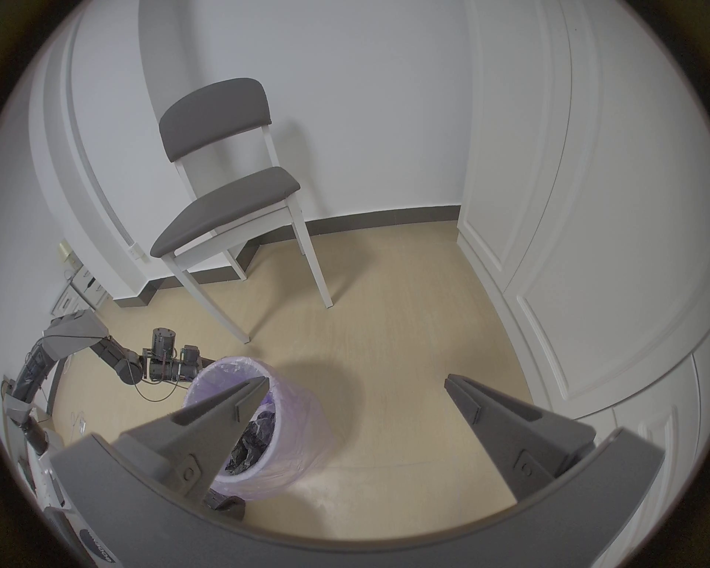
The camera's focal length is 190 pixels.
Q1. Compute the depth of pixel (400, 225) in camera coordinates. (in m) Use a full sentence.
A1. Seen from the camera, pixel (400, 225) lies at a depth of 0.989 meters.

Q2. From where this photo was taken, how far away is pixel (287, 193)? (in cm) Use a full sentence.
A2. The camera is separated from pixel (287, 193) by 36.6 centimeters.

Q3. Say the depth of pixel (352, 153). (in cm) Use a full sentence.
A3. The distance from the camera to pixel (352, 153) is 73.2 centimeters.

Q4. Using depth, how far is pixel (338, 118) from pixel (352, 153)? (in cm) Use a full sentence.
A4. The distance from pixel (338, 118) to pixel (352, 153) is 15.8 centimeters.

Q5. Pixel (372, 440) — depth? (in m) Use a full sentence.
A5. In this image, the depth of pixel (372, 440) is roughly 0.385 meters.

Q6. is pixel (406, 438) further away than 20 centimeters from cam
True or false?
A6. true

